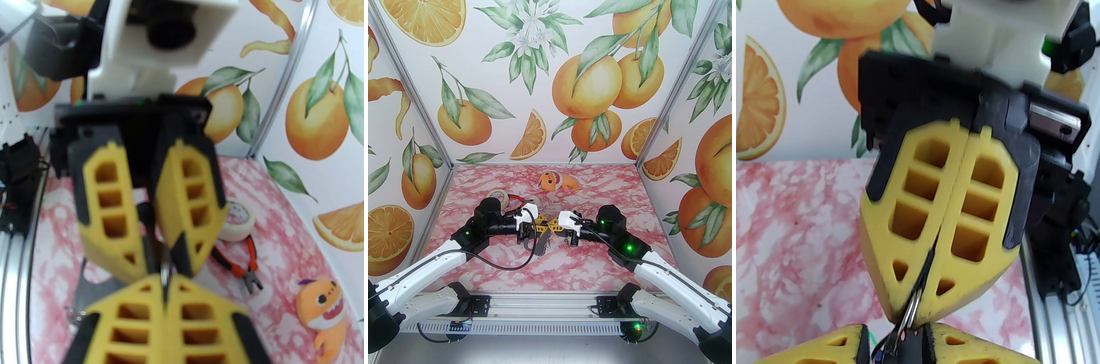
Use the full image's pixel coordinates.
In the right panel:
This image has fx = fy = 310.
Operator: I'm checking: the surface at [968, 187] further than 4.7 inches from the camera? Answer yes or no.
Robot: no
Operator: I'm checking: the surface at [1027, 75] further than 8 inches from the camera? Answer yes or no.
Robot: no
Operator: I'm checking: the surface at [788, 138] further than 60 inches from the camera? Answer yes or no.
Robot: no
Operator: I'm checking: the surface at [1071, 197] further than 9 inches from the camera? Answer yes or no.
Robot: yes
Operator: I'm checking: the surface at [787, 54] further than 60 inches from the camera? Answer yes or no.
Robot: no
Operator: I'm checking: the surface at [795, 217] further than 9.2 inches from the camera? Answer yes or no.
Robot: yes
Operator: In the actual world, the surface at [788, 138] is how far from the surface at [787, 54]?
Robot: 8.7 inches
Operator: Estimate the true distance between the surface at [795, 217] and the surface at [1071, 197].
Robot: 18.7 inches
